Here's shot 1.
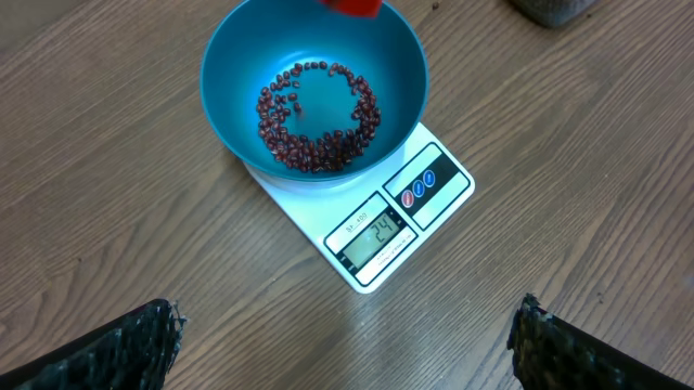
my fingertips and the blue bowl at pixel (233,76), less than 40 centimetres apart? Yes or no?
yes

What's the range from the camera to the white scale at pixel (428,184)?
32.5 centimetres, roughly.

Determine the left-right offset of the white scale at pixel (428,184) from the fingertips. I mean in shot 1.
My estimate is 7.4 centimetres right.

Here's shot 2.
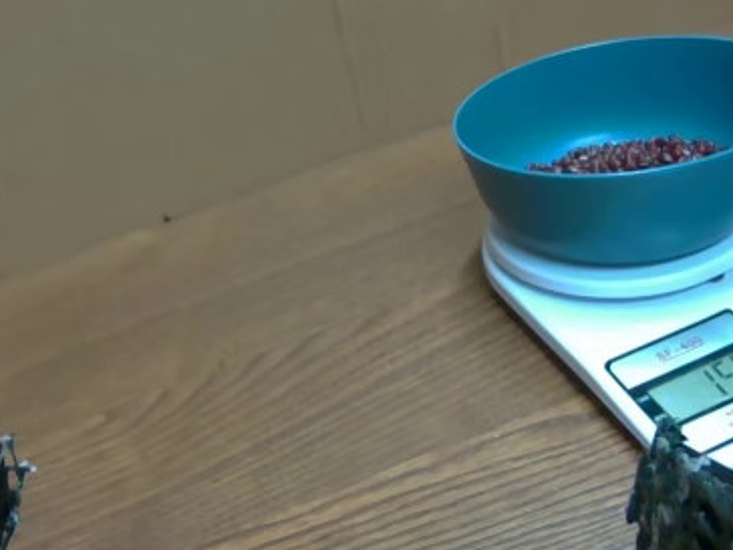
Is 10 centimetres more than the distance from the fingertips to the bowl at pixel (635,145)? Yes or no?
no

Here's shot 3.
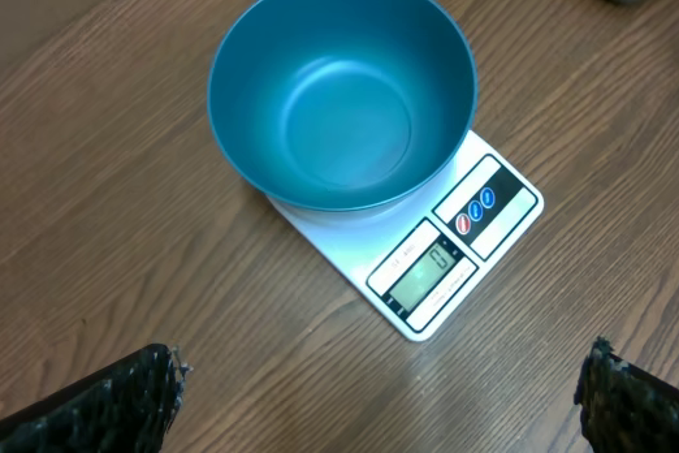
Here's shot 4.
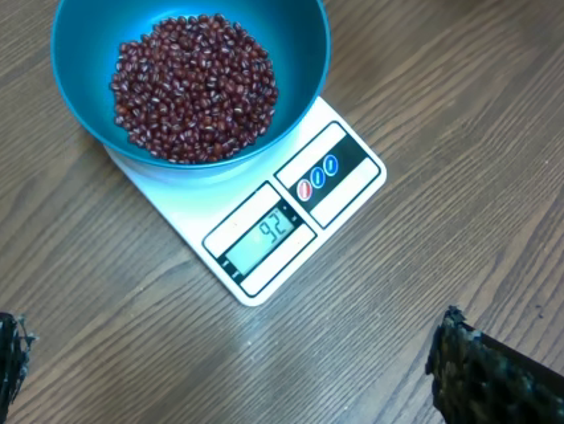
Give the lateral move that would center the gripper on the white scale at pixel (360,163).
9.8 centimetres right to line up with the white scale at pixel (360,163).

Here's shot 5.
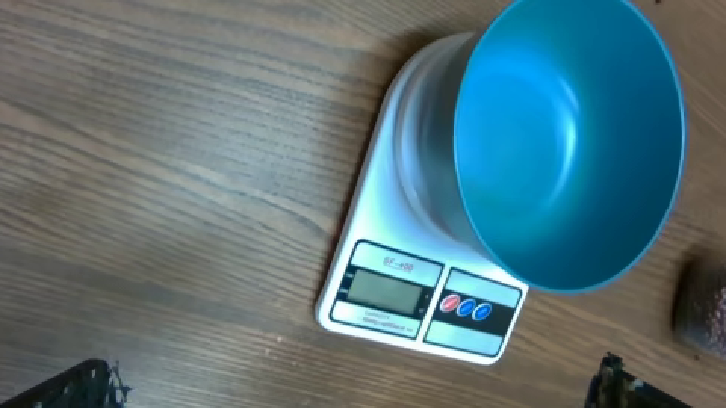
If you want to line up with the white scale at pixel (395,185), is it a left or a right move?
Right, no doubt.

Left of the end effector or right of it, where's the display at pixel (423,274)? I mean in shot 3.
Confirmed: right.

